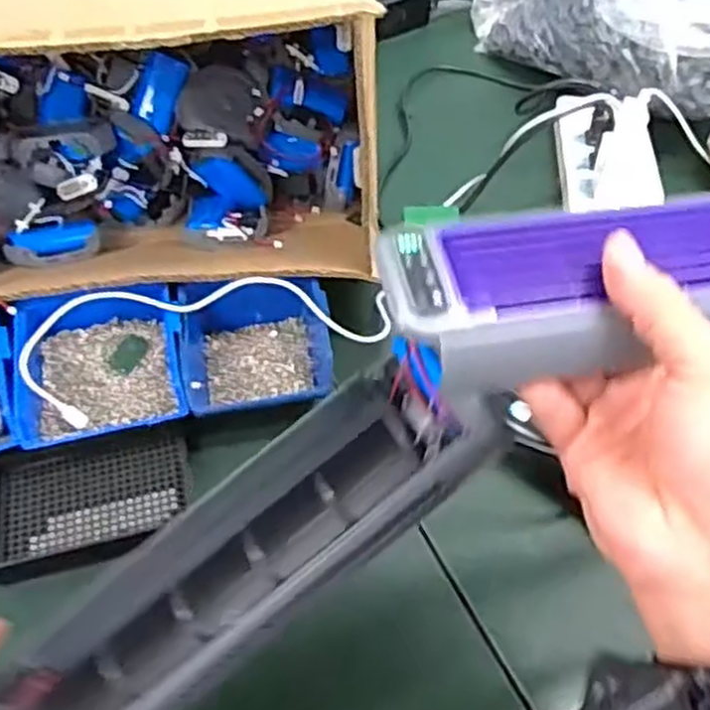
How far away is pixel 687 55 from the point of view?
77.2 cm

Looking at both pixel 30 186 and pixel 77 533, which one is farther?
pixel 30 186

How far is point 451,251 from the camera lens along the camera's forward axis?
1.031 feet

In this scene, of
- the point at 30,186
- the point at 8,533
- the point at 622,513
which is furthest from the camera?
the point at 30,186

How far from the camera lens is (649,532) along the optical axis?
10.78 inches

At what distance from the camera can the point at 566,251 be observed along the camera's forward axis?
12.47 inches

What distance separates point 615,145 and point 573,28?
7.68 inches

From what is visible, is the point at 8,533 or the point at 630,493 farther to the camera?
the point at 8,533

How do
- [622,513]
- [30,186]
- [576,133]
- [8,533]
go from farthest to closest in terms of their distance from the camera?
1. [576,133]
2. [30,186]
3. [8,533]
4. [622,513]

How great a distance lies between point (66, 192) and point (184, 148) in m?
0.107

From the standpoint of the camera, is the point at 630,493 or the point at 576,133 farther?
the point at 576,133

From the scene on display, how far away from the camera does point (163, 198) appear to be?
744 mm

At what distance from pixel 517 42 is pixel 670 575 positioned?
81.5 centimetres

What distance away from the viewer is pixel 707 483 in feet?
0.877

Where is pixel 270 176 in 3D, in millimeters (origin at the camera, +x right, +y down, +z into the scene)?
(-76, -169, 739)

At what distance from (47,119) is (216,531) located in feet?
1.593

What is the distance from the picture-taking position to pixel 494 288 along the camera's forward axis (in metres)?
0.310

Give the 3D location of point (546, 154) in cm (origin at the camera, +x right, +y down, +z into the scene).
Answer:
(21.3, -22.0, 83.4)

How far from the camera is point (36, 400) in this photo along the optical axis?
59.7cm

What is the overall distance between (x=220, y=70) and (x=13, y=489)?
1.337ft

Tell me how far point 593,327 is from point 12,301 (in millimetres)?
483

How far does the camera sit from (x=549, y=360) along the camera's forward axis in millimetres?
315

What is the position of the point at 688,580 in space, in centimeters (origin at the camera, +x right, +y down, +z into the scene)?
(11.8, 7.9, 26.4)
